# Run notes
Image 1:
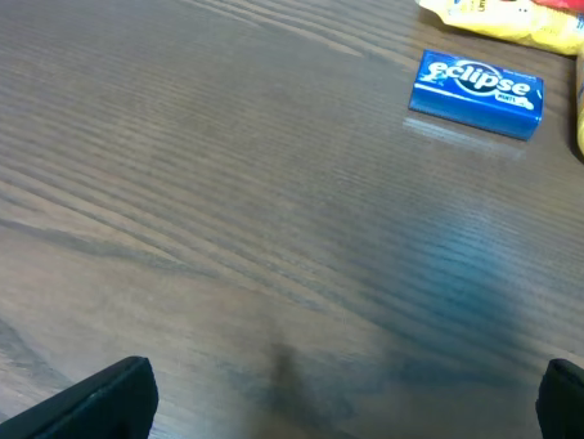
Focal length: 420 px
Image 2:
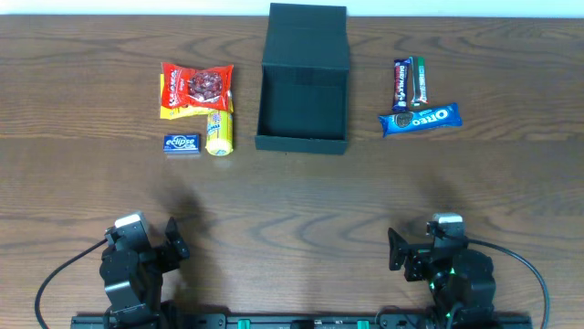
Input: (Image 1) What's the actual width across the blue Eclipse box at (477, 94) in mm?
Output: 39 mm
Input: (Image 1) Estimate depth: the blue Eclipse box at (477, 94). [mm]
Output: 243 mm
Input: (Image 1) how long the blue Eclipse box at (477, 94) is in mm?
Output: 76 mm
